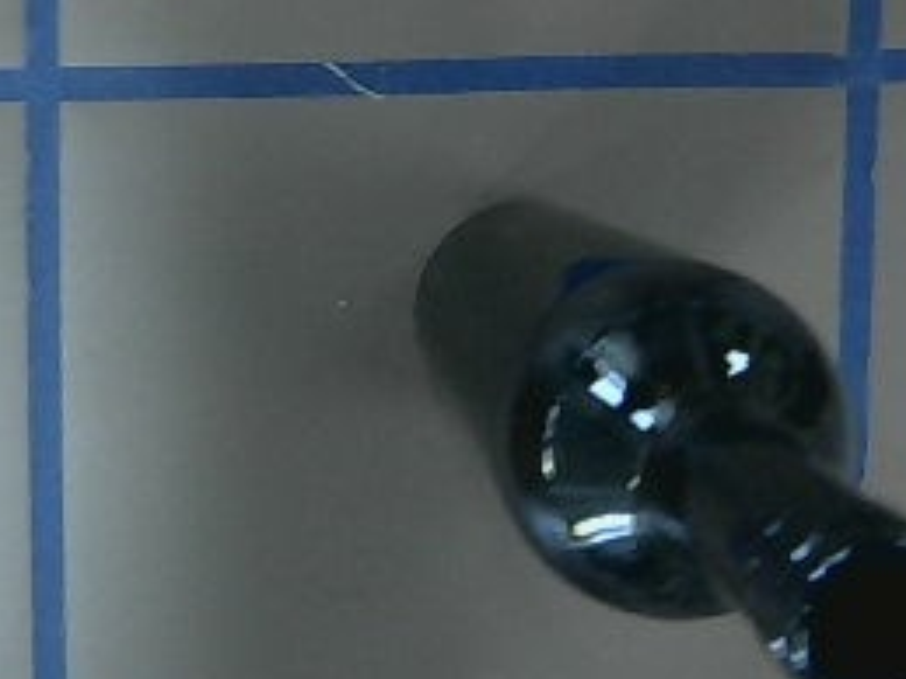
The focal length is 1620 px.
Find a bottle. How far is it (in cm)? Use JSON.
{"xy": [652, 404], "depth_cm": 31.8}
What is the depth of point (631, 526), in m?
0.32
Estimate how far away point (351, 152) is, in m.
0.48
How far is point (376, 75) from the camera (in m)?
0.48
